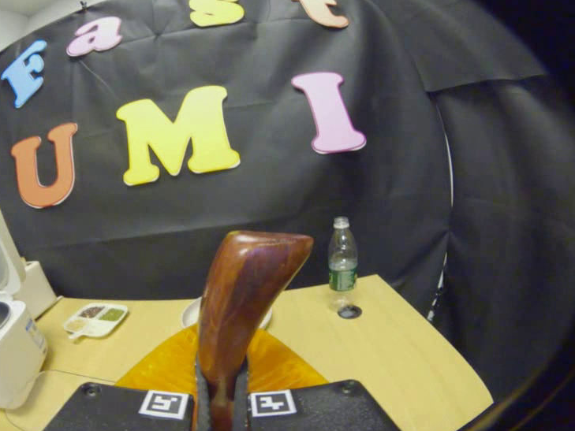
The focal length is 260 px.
From where the picture was taken, the surface at (197, 182) is about 69 cm away.
From the lens, the surface at (288, 45) is about 68 cm away.
Taking depth into account, the surface at (21, 338) and the surface at (429, 228) are 116 cm apart.
